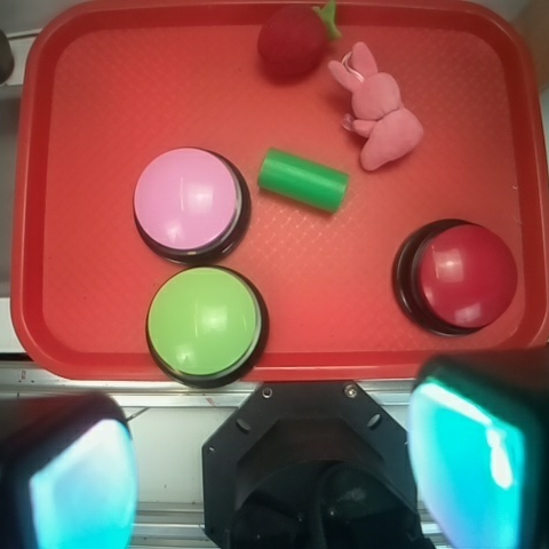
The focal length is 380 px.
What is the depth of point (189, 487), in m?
0.271
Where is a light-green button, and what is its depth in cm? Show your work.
Location: (205, 319)
Opposite edges: (206, 267), (206, 387)
Apparent size = 387 - 267 = 120 px
Real size: about 7.8 cm
Depth = focal length * real size / apparent size = 380 * 7.8 / 120 = 24.7 cm
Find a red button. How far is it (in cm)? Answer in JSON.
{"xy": [464, 275], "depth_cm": 24.3}
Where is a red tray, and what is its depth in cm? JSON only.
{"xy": [78, 102], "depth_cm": 28.8}
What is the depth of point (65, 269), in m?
0.280
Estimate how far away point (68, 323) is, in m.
0.277
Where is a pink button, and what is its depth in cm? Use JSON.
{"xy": [191, 199], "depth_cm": 25.2}
